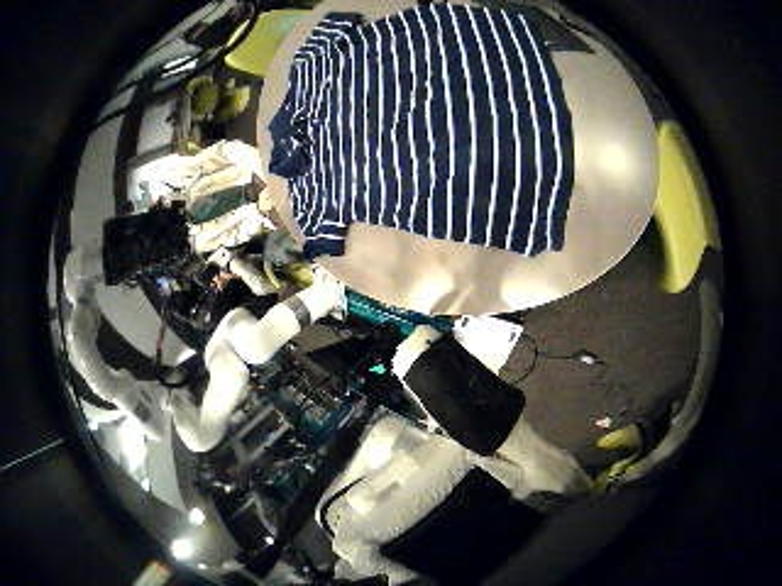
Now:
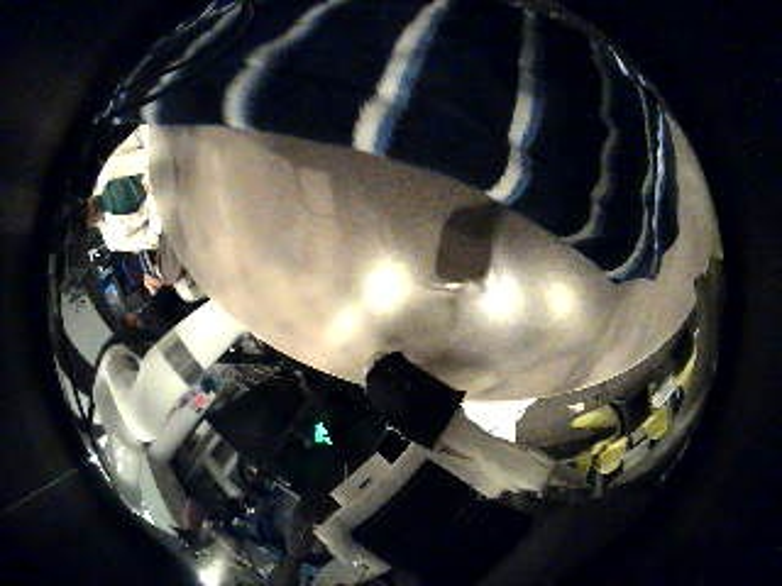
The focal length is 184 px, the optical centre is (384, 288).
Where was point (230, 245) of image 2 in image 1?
[368, 249]
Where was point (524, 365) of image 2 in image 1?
[476, 292]
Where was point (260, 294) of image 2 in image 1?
[378, 269]
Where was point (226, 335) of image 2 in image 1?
[329, 302]
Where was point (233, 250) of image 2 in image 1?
[369, 251]
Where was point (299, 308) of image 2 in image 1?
[396, 274]
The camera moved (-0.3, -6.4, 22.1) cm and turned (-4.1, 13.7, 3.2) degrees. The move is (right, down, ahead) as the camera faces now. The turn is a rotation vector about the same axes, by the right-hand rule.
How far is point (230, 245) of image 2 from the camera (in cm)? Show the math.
Same point in image 1: (368, 249)
Lens distortion: too large to triangulate
Depth ≈ 11.3 cm
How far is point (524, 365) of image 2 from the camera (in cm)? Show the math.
Same point in image 1: (476, 292)
Lens distortion: too large to triangulate
Depth ≈ 8.5 cm
